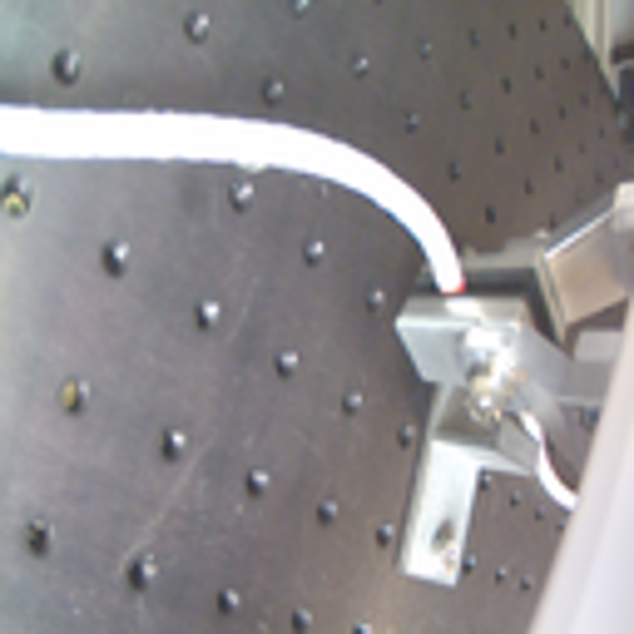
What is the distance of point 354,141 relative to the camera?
15.4 centimetres

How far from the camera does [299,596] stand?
0.14 m

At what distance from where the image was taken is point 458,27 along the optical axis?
0.620ft

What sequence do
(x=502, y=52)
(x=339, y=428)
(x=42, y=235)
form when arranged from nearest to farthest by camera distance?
(x=42, y=235) < (x=339, y=428) < (x=502, y=52)

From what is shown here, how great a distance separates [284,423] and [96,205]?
0.209 feet

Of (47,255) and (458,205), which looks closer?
(47,255)

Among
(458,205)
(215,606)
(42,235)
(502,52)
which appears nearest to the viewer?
(42,235)

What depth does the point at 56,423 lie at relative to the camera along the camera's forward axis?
0.334 feet

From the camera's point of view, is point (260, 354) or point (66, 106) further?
point (260, 354)

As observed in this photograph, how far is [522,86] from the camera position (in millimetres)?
217

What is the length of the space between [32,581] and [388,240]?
0.12m

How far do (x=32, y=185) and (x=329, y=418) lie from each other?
0.09 metres

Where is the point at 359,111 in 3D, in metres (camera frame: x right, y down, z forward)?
(0.014, -0.047, 0.156)

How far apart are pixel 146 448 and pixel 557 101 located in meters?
0.23

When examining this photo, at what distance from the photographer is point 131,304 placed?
0.370ft

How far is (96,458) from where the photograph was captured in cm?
10.7

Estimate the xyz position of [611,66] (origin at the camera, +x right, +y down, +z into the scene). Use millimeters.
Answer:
(219, -137, 326)

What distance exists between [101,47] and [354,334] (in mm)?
91

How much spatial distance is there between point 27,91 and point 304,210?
0.07 m

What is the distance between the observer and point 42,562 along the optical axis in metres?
0.10

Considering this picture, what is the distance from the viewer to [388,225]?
0.16 m

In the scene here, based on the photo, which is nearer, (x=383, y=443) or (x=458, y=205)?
(x=383, y=443)

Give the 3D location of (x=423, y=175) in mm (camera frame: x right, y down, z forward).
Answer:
(38, -36, 173)
